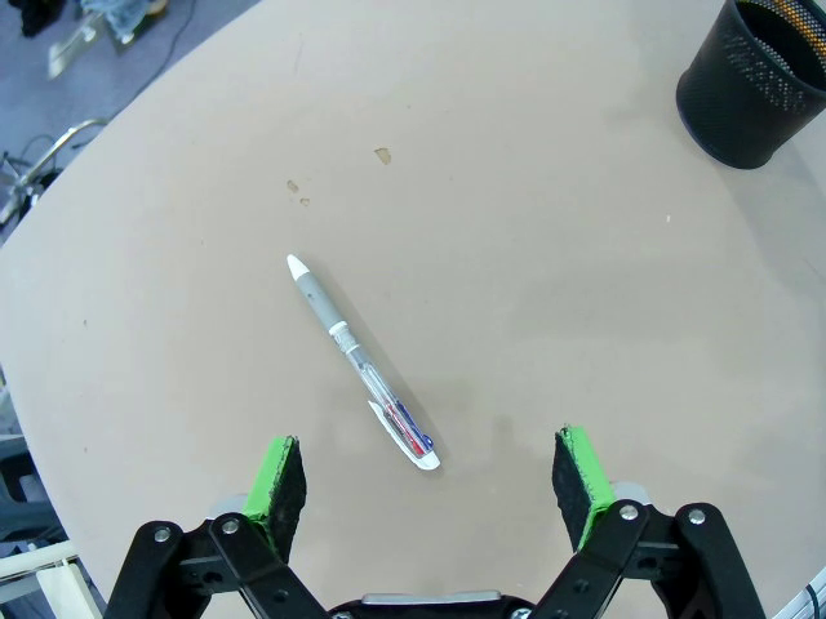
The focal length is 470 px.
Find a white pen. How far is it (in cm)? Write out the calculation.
Location: (362, 368)
Edges: (288, 265), (433, 469)
Apparent span = sqrt((433 - 288)^2 + (469 - 265)^2) = 250 px
True span: about 13.6 cm
Depth = focal length * true span / apparent span = 470 * 13.6 / 250 = 25.6 cm
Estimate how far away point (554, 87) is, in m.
0.253
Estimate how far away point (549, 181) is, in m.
0.247
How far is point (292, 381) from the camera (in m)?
0.255
